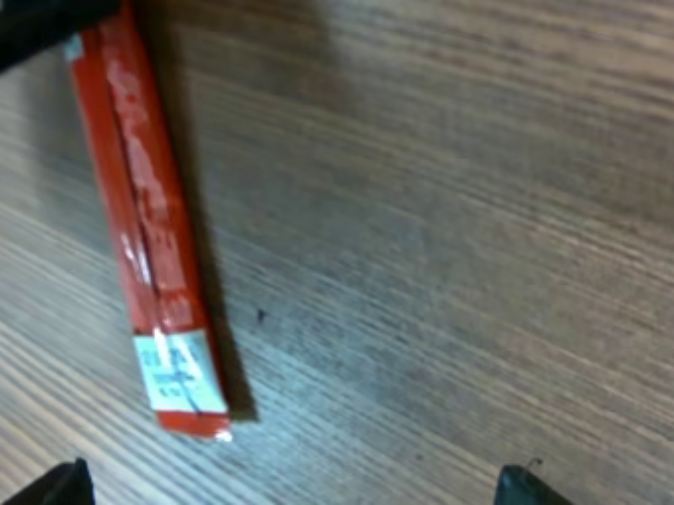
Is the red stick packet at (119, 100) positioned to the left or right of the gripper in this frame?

left

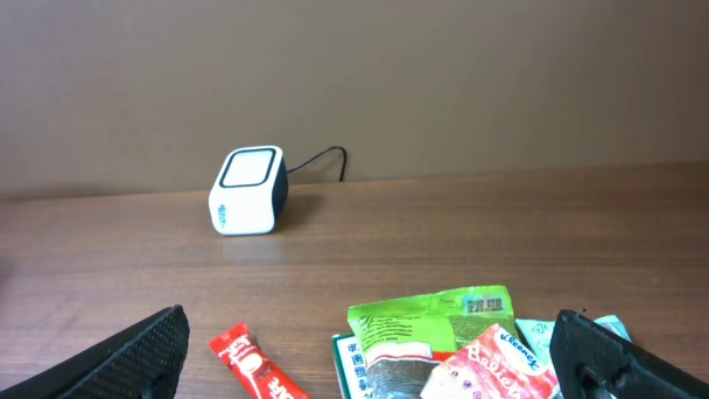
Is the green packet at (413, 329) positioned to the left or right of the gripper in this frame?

right

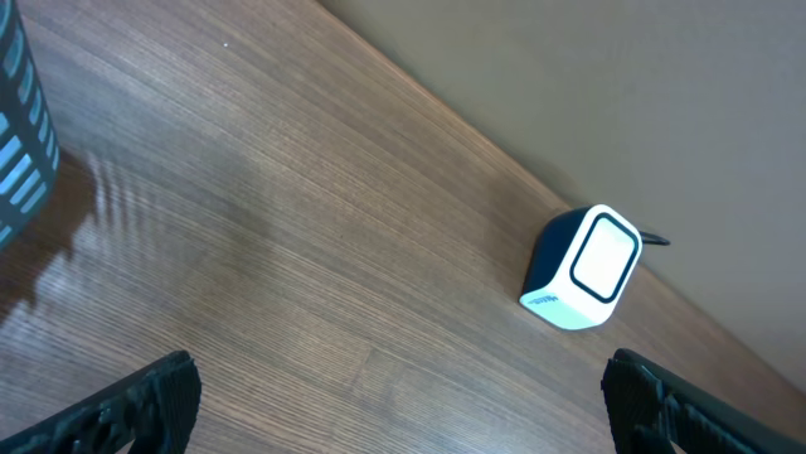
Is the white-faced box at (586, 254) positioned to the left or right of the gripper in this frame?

right

